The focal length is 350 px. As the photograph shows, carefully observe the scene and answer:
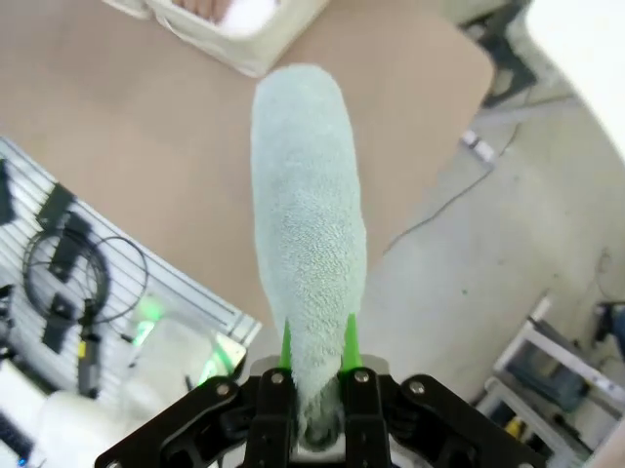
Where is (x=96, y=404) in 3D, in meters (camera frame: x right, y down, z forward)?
(-0.269, 0.201, 0.349)

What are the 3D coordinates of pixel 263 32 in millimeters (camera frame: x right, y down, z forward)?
(-57, -240, 355)

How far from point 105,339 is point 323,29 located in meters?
0.735

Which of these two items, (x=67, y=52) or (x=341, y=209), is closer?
(x=341, y=209)

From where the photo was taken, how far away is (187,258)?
0.522m

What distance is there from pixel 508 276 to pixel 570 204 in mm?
577

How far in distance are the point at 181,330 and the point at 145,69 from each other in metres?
0.470

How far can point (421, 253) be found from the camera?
60.01 inches

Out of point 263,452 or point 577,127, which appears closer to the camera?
point 263,452

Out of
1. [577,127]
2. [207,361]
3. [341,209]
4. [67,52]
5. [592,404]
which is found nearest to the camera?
[341,209]

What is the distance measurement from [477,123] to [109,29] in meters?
1.263

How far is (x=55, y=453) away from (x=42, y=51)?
2.076 feet

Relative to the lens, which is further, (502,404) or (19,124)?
(502,404)

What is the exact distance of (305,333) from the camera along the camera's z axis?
12.7 centimetres

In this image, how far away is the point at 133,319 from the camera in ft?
2.174

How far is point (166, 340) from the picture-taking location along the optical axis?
22.97 inches

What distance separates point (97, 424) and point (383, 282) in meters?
1.332

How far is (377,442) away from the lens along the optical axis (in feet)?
0.252

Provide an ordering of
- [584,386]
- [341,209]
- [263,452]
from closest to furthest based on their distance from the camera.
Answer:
[263,452] < [341,209] < [584,386]

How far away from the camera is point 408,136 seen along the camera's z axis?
0.523m

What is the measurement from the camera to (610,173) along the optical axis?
1590 millimetres

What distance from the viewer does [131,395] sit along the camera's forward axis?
43.5cm

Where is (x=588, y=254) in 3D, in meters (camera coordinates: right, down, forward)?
(1.625, 0.076, 1.649)
